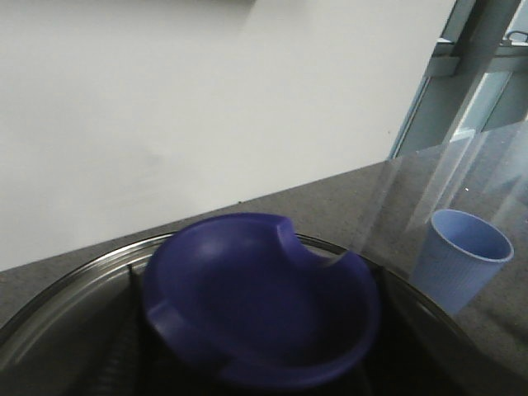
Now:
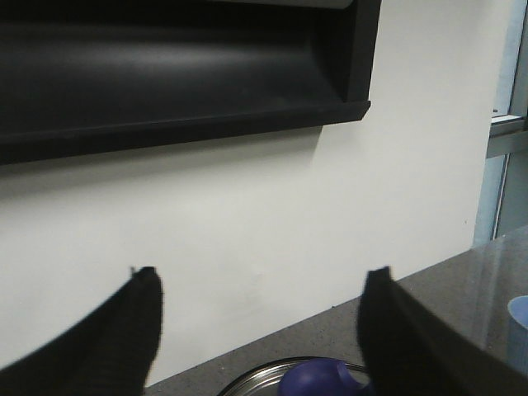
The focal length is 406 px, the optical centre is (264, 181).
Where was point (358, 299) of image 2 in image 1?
[268, 197]
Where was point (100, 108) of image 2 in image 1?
out of view
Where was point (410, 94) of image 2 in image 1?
out of view
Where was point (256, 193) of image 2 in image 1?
[160, 43]
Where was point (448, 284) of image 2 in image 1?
[360, 191]
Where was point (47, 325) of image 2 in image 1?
out of view
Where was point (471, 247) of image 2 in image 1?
[387, 158]
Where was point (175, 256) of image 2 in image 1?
[31, 109]
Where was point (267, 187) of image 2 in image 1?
[177, 38]
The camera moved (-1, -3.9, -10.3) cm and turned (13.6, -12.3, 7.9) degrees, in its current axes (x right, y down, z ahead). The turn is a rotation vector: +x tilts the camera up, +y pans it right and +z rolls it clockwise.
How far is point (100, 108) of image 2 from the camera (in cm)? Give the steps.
Match in image 1: out of view, so can't triangulate
Depth by eye ≈ 32.5 cm
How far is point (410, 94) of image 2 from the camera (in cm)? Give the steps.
Match in image 1: out of view, so can't triangulate
Depth by eye ≈ 59.8 cm
